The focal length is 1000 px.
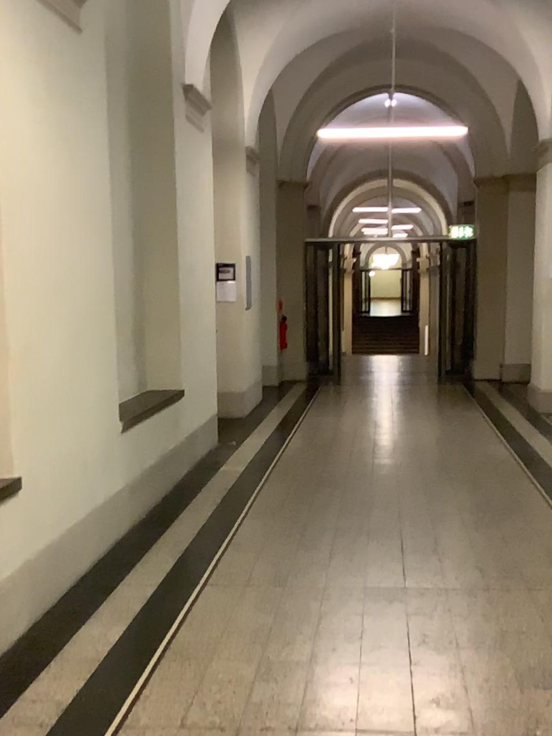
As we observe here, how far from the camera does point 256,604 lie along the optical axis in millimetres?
4593

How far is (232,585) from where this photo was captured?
4883 mm

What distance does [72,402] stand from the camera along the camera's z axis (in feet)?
16.2

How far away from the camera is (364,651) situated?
3994 millimetres

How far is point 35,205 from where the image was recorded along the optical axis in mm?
4564

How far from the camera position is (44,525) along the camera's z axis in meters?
4.60

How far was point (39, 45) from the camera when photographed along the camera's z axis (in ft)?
15.3

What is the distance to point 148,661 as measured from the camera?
3936 mm

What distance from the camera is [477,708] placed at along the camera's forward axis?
345cm
